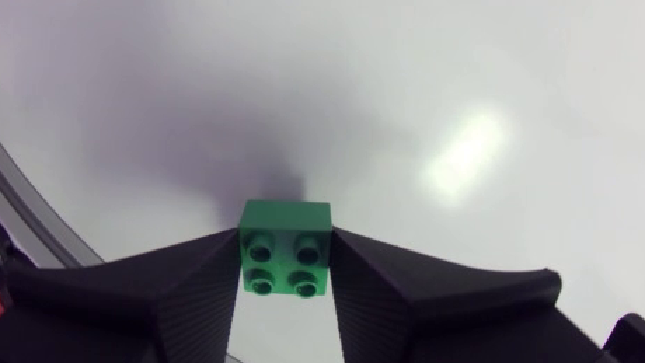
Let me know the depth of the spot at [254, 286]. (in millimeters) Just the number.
107

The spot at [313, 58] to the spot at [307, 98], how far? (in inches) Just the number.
0.6

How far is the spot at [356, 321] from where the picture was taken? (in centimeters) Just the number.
7.4

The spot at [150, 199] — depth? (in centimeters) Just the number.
13.7

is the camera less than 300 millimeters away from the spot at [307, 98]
yes

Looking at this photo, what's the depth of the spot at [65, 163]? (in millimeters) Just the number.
130

